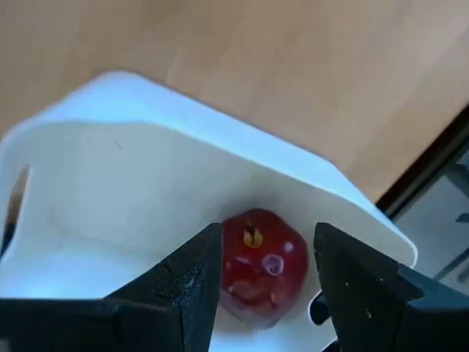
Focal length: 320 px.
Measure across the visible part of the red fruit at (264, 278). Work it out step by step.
True span ≈ 7.2 cm
Endpoints: (262, 327), (267, 210)
Span in pixels = sqrt((267 - 262)^2 + (327 - 210)^2) = 117 px
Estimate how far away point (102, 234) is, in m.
0.203
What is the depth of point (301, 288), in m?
0.200
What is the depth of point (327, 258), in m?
0.092
